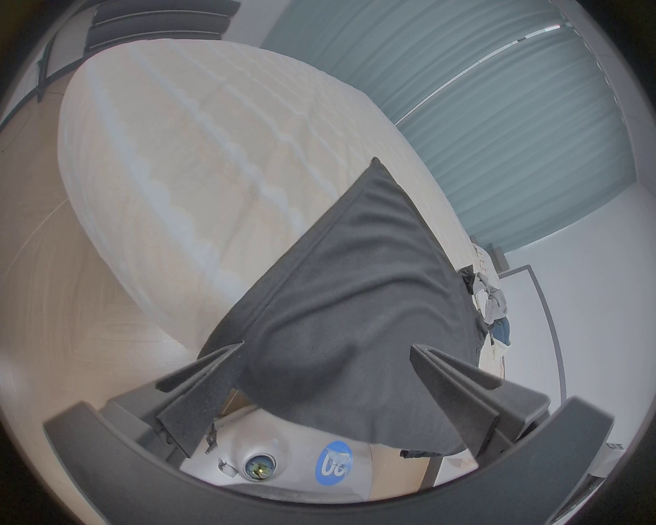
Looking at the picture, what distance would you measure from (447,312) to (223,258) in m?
0.364

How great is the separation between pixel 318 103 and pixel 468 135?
1.566 m

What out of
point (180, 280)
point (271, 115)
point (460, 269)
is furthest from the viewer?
point (460, 269)

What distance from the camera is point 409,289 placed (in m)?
0.213

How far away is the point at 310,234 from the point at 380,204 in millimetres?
148

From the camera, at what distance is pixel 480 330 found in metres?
0.429

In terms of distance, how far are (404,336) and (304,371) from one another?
0.397 ft

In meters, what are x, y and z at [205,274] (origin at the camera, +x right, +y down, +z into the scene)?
(-0.075, 0.008, 0.096)

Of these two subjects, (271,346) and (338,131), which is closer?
(271,346)

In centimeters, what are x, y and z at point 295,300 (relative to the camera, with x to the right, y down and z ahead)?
(-2.3, 2.6, 12.1)

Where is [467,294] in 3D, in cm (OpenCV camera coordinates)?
(43.2, 9.8, 45.5)

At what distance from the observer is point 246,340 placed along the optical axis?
0.321 ft

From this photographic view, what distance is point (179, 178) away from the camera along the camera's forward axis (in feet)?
0.308

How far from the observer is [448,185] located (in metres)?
1.354

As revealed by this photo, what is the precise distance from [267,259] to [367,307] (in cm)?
9.7

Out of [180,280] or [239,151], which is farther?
[239,151]

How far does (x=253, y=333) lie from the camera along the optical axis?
0.101m

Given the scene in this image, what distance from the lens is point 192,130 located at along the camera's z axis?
10.6 centimetres

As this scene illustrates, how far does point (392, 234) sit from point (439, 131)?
1.612 metres

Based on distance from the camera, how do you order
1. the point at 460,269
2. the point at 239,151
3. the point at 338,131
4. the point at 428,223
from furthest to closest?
the point at 460,269 > the point at 428,223 > the point at 338,131 > the point at 239,151

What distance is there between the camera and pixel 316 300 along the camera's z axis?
0.424 feet

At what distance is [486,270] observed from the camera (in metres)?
1.059

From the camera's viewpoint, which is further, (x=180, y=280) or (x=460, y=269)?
(x=460, y=269)
